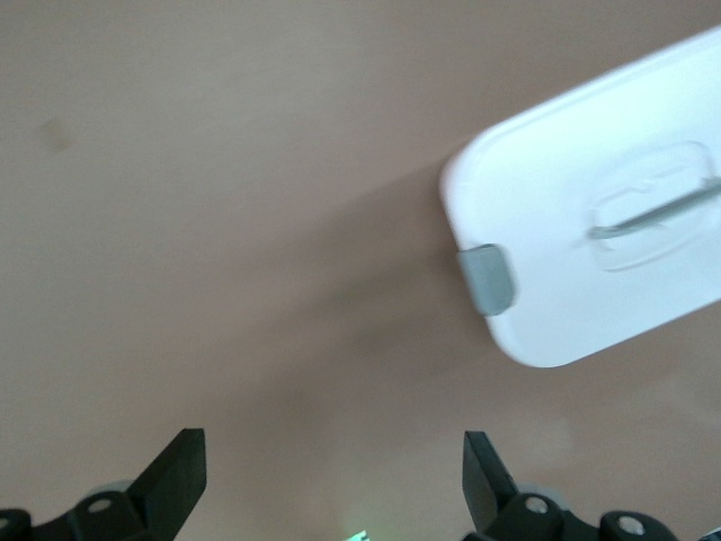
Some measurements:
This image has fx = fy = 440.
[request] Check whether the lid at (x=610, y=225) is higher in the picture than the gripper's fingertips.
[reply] yes
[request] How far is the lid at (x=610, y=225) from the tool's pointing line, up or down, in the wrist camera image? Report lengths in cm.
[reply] up by 8.6
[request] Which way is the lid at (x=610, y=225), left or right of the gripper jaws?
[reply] right
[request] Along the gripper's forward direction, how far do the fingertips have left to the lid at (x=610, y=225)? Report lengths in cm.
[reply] 23.0
